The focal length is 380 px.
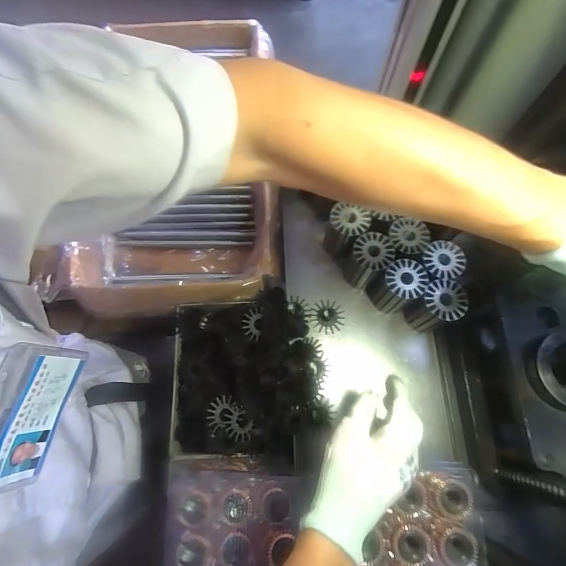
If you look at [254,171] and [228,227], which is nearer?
[254,171]

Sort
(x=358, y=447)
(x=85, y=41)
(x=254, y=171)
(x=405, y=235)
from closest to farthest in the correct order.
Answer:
(x=85, y=41) < (x=254, y=171) < (x=358, y=447) < (x=405, y=235)

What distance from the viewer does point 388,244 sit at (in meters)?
0.489

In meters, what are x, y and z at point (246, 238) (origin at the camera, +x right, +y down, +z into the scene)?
(-0.066, -0.080, 0.676)

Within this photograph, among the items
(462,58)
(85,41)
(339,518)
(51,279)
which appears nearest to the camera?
(85,41)

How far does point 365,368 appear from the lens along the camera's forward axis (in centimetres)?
51.8

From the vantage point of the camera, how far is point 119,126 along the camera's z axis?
0.580 feet

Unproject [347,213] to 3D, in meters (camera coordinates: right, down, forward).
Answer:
(0.087, -0.093, 0.504)

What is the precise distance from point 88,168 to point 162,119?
0.042 m

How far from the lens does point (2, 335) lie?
22.6cm

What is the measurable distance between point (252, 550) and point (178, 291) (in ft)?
1.091

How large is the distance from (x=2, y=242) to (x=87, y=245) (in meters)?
0.395

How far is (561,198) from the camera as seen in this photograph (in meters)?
0.233

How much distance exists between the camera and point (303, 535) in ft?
0.959

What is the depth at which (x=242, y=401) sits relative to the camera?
19.60 inches

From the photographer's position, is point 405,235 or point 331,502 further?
point 405,235

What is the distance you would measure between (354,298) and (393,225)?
119 mm

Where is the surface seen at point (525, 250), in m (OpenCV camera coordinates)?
(0.158, -0.021, 0.244)

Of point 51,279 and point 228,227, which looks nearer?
point 51,279

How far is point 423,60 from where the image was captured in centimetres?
40.7

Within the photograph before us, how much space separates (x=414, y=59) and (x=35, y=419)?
0.492 meters

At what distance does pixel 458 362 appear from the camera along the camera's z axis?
512mm

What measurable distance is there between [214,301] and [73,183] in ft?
1.288
